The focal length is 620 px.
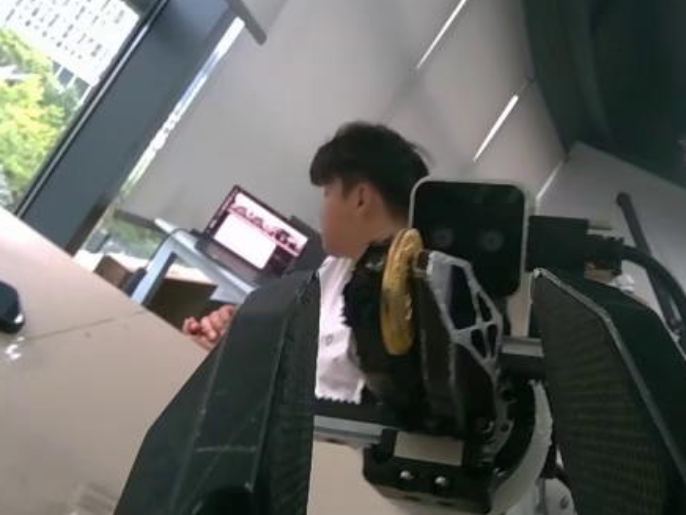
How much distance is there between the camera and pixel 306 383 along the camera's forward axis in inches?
3.26

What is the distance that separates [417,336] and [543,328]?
23 mm

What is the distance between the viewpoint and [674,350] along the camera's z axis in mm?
69

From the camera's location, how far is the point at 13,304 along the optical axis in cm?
48.1

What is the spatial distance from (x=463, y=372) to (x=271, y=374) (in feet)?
0.216

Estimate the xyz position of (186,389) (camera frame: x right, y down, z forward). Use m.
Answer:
(-0.018, 0.015, 0.071)

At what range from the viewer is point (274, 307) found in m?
0.085

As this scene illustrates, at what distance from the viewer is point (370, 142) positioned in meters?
0.968

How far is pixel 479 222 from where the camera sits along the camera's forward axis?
0.206m

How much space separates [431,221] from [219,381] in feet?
0.496

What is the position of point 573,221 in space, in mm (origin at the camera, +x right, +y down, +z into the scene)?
(78, -13, 207)

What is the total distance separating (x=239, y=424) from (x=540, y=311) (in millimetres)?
67

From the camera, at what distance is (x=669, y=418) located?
2.44 inches

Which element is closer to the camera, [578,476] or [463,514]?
[578,476]

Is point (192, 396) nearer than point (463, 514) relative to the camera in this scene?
Yes

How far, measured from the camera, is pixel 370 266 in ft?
0.365

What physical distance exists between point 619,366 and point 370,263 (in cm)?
5.1

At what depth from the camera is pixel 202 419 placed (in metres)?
0.065

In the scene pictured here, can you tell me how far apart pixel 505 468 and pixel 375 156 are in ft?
2.692

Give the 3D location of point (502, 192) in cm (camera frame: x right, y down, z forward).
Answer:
(5.3, -2.2, 20.6)
